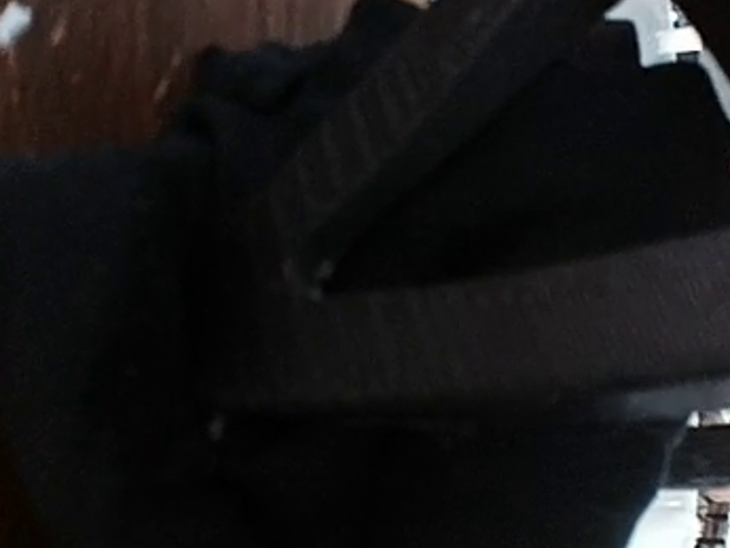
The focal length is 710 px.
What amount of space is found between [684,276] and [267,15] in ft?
0.250

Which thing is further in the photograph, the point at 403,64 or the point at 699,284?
the point at 403,64

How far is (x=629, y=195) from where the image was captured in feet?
0.242

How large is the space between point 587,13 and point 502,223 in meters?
0.024

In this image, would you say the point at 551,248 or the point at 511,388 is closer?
the point at 511,388

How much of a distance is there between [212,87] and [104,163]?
0.070 feet

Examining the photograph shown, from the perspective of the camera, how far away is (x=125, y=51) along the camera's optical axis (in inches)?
3.01

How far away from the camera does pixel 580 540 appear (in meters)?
0.070

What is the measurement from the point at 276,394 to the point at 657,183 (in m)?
0.046

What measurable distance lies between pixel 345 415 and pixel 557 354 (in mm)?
23

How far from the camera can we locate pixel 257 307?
7.1 centimetres

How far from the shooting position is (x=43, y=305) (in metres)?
0.065

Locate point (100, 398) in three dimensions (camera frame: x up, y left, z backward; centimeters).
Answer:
(-1.3, 2.7, -6.9)

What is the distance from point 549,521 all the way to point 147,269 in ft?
0.164

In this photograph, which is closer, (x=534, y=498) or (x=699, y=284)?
(x=699, y=284)

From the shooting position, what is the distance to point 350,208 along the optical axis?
0.069 meters

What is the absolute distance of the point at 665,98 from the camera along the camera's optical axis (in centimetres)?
7.6

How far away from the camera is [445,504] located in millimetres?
73

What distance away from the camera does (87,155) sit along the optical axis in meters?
0.070

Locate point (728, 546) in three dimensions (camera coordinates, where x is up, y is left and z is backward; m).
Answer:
(-0.359, -0.456, -0.784)

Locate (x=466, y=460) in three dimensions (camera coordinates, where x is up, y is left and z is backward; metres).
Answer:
(-0.019, -0.010, -0.072)
